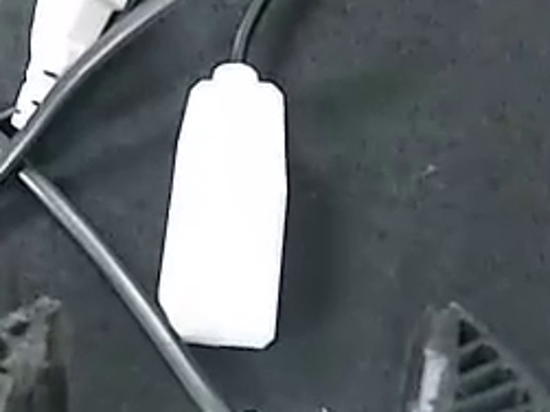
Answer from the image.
the long socket est. width - 2 cm
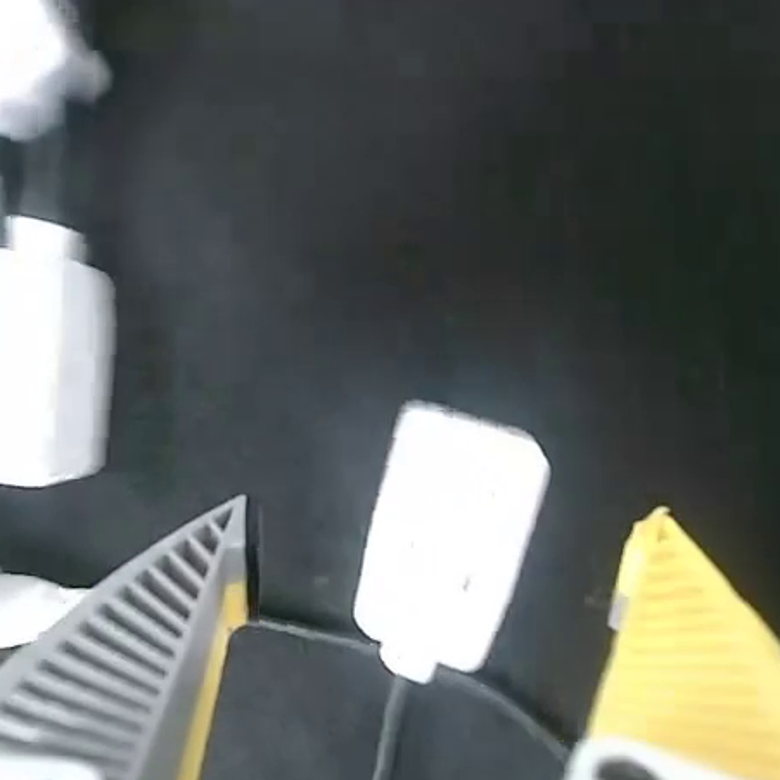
the white plug est. width - 4 cm
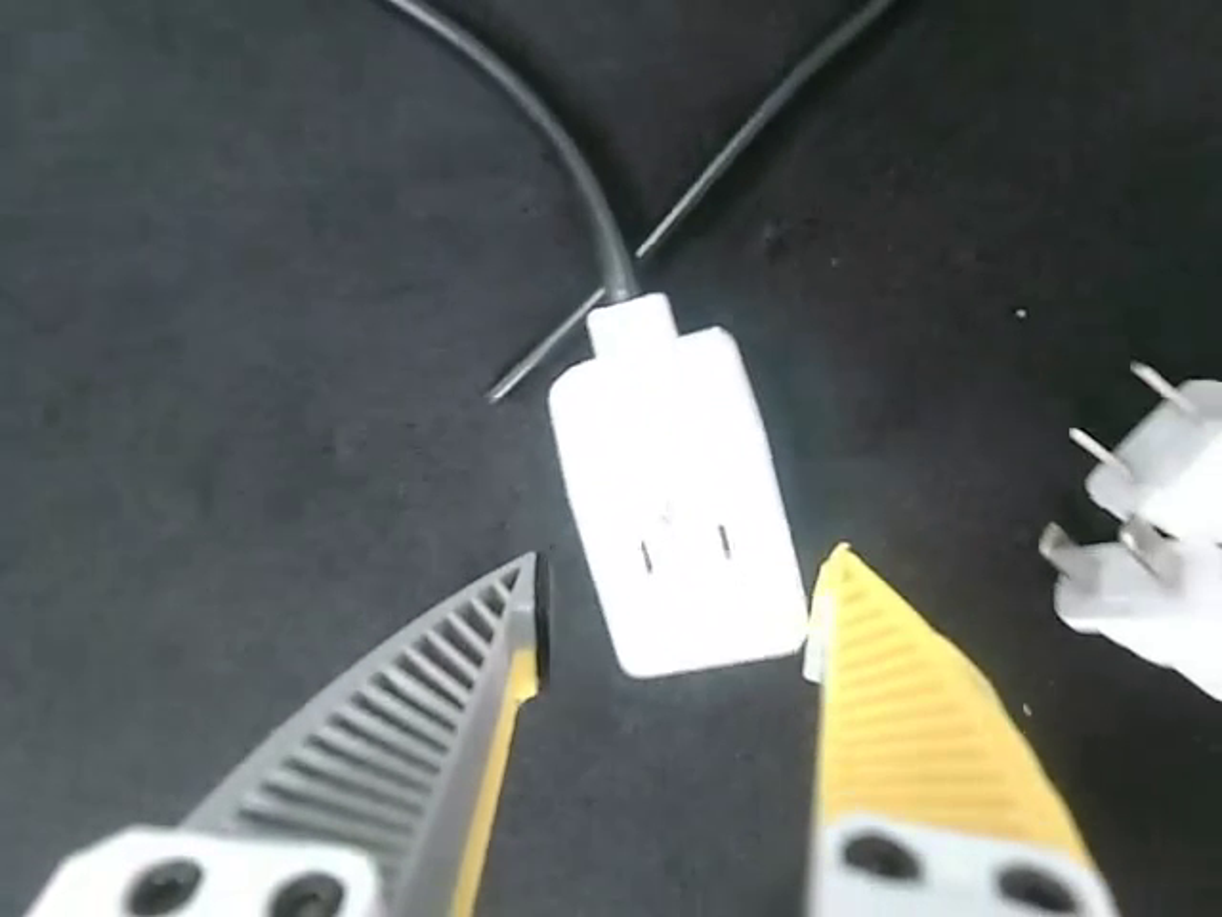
the white outlet socket est. width - 3 cm
